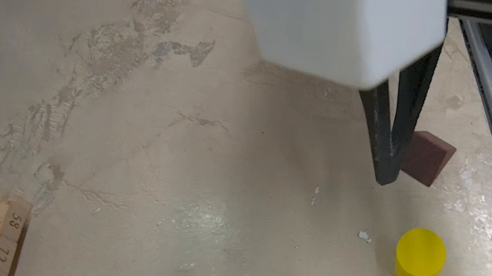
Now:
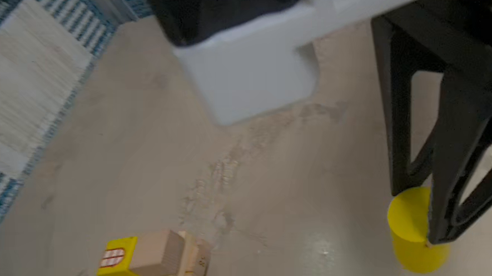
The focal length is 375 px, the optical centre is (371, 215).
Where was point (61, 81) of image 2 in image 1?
out of view
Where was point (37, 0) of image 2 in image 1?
out of view
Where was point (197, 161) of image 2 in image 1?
[11, 102]
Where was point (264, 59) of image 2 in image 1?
moved
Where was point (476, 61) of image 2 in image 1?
moved
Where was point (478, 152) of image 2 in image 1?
moved
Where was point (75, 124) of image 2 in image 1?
out of view
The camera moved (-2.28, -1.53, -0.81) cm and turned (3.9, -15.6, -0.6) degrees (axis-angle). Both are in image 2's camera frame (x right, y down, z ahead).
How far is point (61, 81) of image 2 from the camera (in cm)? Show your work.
Same point in image 1: out of view, so can't triangulate
Depth by eye ≈ 60.9 cm
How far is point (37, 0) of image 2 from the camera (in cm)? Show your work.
Same point in image 1: out of view, so can't triangulate
Depth by eye ≈ 58.9 cm
